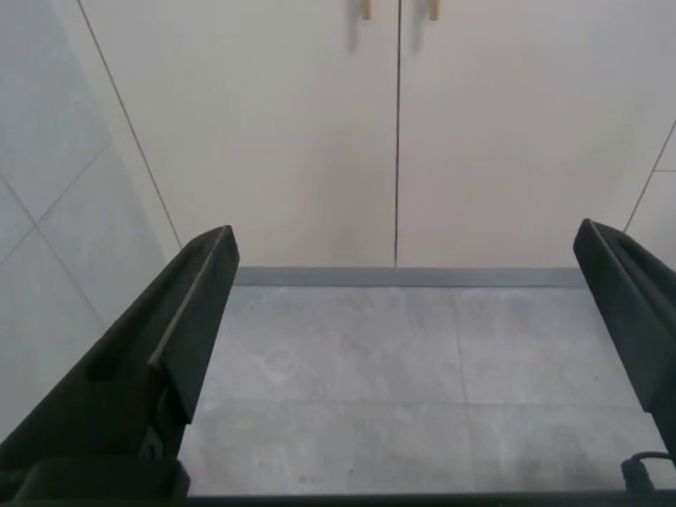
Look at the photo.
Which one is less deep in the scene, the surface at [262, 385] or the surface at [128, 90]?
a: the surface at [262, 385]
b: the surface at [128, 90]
b
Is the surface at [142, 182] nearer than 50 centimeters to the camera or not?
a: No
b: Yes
a
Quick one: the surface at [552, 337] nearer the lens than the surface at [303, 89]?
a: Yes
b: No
b
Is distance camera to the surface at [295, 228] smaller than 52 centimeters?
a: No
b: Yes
a
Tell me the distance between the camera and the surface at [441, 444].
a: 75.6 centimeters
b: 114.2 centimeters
a
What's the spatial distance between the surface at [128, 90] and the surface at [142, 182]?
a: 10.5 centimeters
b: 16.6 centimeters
b
